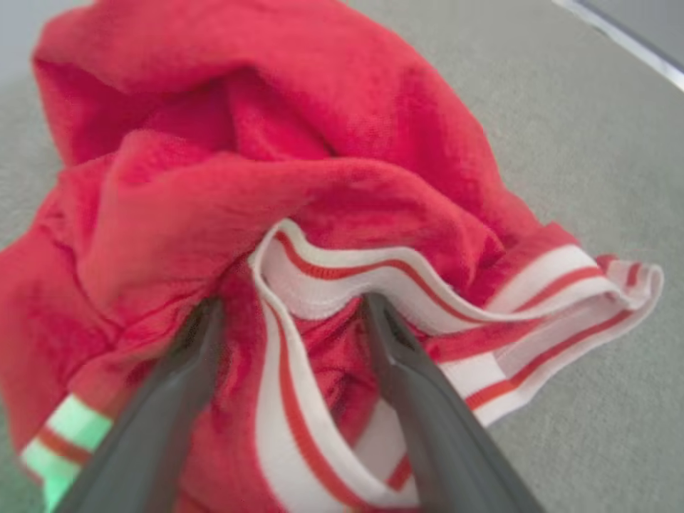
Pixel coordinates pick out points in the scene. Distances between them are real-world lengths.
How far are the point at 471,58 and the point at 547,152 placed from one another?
9.4 cm

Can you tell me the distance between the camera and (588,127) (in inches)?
9.81

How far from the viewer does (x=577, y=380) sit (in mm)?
159

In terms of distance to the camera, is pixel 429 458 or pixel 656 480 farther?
pixel 656 480

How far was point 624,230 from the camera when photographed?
0.21 metres

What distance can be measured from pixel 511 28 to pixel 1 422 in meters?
0.41

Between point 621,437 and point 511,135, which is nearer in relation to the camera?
point 621,437

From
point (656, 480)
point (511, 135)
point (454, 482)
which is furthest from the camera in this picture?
point (511, 135)

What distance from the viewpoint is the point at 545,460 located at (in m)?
0.14

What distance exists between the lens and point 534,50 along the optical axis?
28.8cm

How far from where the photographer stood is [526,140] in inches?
8.83

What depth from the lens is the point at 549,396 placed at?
0.15m

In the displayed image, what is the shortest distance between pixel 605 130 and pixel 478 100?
0.309 feet

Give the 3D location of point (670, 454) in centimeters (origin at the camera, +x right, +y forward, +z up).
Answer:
(14.0, 16.0, -8.5)

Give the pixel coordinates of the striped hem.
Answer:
(344, 275)

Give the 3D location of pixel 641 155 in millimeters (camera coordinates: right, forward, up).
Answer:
(200, 250, 68)

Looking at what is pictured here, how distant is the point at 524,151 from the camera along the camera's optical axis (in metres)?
0.22

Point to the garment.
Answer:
(243, 178)

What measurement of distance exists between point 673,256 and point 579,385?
0.12 metres
